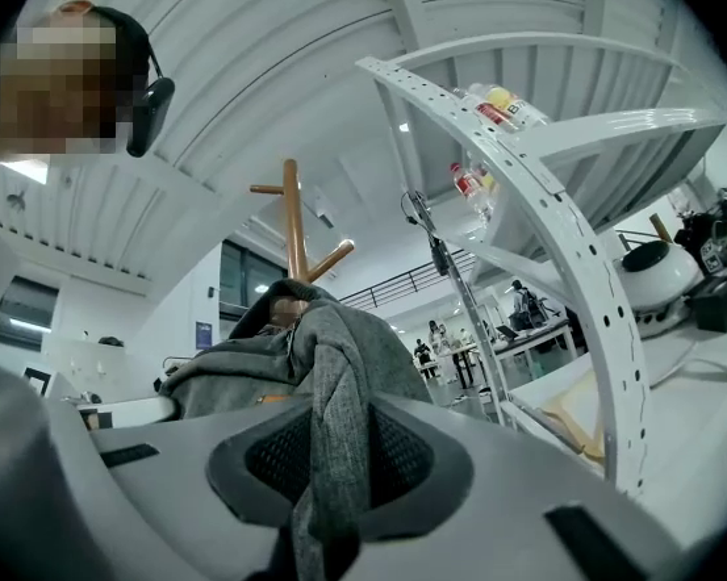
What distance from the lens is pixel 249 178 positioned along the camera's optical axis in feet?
4.827

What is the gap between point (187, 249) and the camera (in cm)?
166.1

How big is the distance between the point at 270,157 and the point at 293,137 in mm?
266

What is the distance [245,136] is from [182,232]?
1.188 m

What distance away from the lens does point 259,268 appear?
4949 mm

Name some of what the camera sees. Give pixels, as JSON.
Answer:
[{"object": "bag", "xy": [335, 384]}, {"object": "rack", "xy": [293, 233]}]

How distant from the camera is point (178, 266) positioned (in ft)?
5.788

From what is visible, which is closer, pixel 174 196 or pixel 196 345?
pixel 174 196

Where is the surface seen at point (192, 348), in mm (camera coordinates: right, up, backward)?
(-2603, -917, -2347)

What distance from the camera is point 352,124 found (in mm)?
1374

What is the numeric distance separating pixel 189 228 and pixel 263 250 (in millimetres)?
3479

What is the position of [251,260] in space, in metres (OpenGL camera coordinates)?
(-2.966, 0.795, -4.756)

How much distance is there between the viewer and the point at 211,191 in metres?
1.373

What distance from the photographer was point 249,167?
4.540 ft

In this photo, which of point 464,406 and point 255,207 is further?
point 464,406

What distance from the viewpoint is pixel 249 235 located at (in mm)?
4342

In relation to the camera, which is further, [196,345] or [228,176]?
[196,345]

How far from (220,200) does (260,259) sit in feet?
12.952
